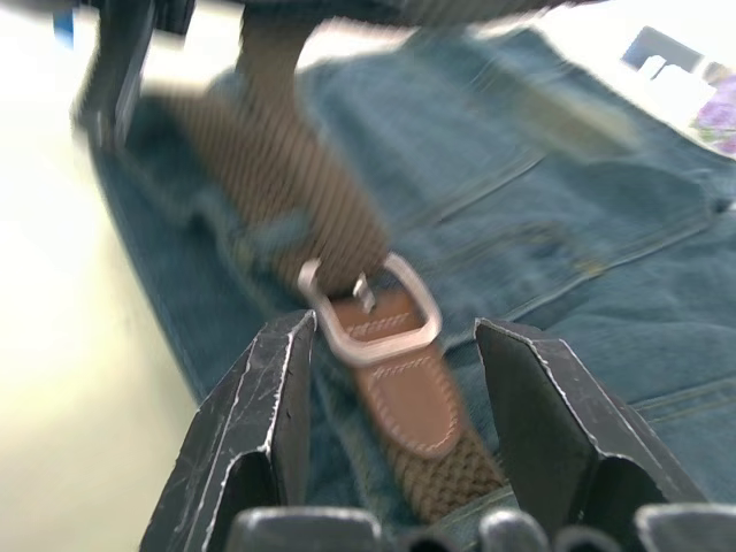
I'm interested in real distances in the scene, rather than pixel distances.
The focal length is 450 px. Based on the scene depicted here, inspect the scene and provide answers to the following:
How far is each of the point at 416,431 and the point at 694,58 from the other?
27.41 inches

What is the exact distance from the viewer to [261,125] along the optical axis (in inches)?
6.24

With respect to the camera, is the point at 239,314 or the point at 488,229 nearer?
the point at 239,314

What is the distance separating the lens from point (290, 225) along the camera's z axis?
0.542 ft

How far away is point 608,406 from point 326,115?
23.9 cm

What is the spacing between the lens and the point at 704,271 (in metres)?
0.252

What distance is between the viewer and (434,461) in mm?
133

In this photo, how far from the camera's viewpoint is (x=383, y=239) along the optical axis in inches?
6.52

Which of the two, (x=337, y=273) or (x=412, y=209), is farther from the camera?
(x=412, y=209)

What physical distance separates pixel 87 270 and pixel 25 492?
0.247 feet

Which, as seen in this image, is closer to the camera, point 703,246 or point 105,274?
point 105,274

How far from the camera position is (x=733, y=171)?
36.2 cm

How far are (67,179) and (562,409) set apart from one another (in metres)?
0.207

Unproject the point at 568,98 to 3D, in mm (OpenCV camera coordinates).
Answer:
(172, -150, 380)

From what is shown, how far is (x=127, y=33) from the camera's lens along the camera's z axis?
0.126m

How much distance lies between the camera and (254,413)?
0.205 ft

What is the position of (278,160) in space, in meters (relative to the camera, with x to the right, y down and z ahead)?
(-0.032, -0.041, 0.161)

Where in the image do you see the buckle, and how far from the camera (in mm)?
(370, 309), 159 mm
